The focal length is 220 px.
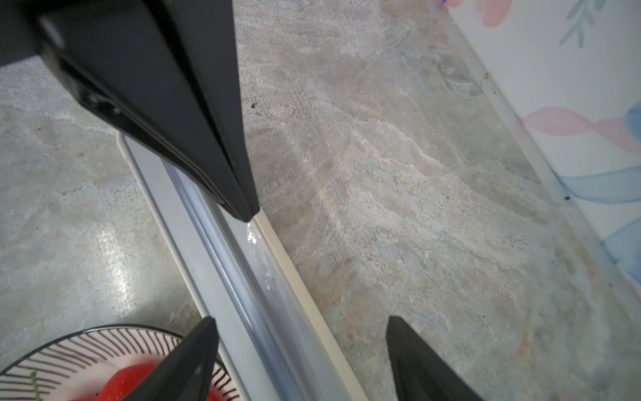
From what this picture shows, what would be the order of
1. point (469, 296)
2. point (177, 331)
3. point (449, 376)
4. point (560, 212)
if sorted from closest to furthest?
1. point (449, 376)
2. point (177, 331)
3. point (469, 296)
4. point (560, 212)

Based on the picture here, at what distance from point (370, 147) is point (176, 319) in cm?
21.2

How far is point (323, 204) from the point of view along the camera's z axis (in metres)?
0.20

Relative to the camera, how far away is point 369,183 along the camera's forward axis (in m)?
0.21

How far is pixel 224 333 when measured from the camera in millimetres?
171

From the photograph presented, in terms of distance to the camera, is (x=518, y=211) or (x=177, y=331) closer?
(x=177, y=331)

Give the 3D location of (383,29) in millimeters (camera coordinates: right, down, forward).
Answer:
(82, -171, 241)

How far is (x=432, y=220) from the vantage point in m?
0.20

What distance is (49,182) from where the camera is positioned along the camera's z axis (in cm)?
18.6

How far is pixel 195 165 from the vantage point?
0.07 m

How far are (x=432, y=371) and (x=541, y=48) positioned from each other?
0.30 m

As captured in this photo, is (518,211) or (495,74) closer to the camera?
(518,211)

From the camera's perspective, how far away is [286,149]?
0.679 feet

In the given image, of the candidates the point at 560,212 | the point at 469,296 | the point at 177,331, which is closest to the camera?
the point at 177,331

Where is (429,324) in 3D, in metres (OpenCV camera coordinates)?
(0.102, 0.097, 0.187)

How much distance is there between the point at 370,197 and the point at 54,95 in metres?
0.30

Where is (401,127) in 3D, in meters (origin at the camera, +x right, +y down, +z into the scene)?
(0.092, -0.067, 0.220)

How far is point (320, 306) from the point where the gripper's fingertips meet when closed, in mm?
93

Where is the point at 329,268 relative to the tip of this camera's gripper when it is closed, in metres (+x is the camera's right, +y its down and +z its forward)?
(0.019, 0.003, 0.094)

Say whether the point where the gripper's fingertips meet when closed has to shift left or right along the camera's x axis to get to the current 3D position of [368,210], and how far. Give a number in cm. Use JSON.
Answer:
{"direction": "right", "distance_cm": 5.5}

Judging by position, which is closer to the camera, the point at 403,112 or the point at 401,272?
the point at 401,272

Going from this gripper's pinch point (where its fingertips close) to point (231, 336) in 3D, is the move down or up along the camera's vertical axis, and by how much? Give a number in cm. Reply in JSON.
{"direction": "down", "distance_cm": 4.6}

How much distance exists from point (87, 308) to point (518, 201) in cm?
37.9

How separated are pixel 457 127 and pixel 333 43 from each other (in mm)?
149

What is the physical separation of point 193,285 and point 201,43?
0.16m

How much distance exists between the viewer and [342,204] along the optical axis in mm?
201

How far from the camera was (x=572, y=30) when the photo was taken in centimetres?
19.2
